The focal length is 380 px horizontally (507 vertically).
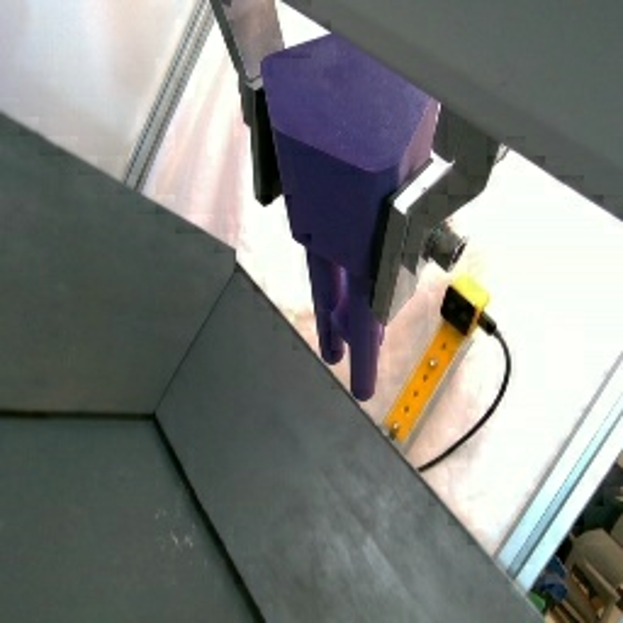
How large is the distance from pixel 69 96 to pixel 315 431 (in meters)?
0.783

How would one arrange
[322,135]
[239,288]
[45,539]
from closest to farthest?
[322,135], [45,539], [239,288]

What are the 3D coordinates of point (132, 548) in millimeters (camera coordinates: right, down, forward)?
(-149, 153, 328)

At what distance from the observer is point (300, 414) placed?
1.546ft

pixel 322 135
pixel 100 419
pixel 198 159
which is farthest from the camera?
pixel 198 159

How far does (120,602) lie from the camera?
0.290 m

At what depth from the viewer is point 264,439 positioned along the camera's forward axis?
0.451 m

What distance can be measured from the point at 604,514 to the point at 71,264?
3.675m

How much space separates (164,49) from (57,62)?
0.737ft

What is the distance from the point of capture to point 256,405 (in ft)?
1.563

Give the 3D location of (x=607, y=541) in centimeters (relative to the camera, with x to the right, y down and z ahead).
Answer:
(214.3, 120.8, 267.6)

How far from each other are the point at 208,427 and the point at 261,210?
1.171 ft

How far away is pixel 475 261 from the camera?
523 mm

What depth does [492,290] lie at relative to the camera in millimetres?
507

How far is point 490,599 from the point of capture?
0.367 metres

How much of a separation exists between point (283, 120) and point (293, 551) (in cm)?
34.8

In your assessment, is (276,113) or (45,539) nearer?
(276,113)

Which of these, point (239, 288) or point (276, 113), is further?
point (239, 288)

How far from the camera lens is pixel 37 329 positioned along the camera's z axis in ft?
1.188

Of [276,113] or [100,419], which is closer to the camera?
[276,113]

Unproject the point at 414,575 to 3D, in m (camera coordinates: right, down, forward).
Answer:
(0.110, 0.195, 0.375)

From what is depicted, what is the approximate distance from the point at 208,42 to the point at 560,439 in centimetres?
89.4

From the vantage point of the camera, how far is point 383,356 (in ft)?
1.811
